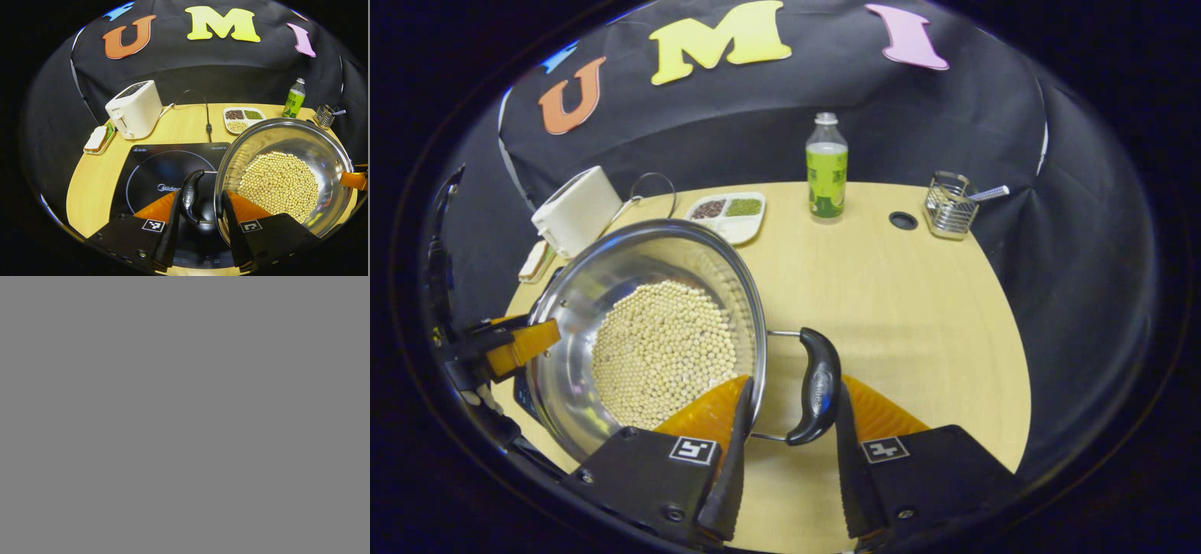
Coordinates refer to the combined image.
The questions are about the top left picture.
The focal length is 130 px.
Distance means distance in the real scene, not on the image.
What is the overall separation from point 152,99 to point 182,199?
0.40 meters

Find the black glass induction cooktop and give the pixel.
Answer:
(153, 172)

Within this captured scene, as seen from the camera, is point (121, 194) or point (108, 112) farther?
point (108, 112)

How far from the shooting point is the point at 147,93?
37.6cm

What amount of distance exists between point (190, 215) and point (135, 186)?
167 mm

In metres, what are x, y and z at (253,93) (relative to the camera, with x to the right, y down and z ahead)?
(0.338, -0.259, 0.513)

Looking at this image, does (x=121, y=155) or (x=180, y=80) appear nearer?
(x=121, y=155)

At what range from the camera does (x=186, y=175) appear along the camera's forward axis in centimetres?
22.6

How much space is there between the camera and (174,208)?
0.09m

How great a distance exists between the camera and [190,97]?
568 mm

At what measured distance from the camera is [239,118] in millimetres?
376

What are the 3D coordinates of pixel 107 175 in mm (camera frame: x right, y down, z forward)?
(-238, 123, 304)

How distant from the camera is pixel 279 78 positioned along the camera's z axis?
415 mm

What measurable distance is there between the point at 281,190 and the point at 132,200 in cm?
26.7

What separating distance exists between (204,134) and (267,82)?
1.534 feet

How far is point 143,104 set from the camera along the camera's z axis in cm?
35.7

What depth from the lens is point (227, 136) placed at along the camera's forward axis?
0.34 m
